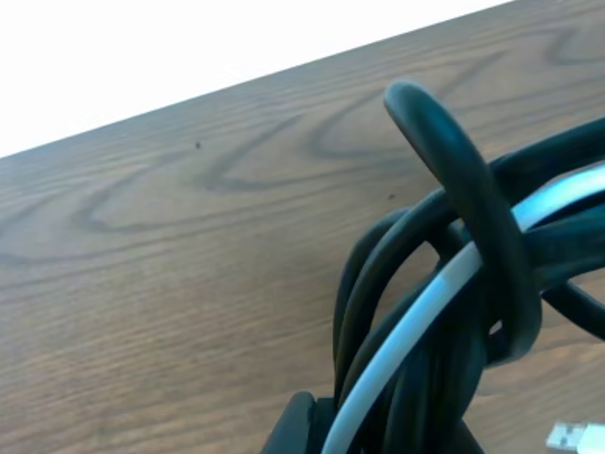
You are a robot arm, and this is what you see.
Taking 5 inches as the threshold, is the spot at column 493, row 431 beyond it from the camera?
Yes.
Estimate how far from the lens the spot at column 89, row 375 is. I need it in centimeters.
37.3 centimeters.
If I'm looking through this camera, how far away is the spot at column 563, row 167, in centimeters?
Roughly 6.9 centimeters.
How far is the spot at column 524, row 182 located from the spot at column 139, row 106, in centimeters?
47.6 centimeters
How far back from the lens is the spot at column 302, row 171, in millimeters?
Depth: 430 millimeters.
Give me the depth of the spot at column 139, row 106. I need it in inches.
It's 19.6 inches away.
